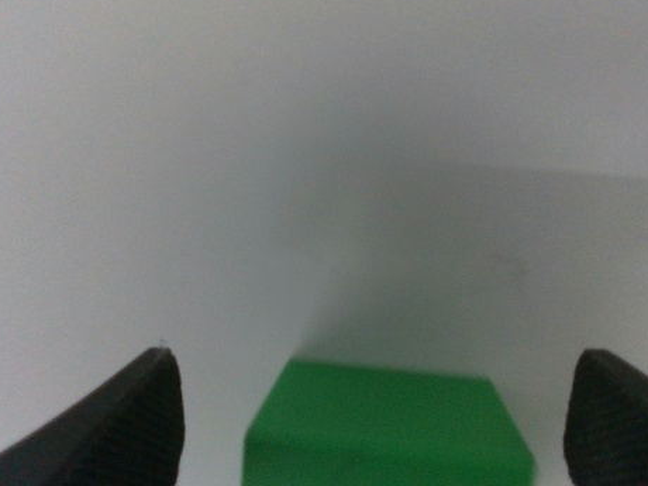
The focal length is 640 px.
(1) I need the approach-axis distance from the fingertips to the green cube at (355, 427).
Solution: 0.006 metres
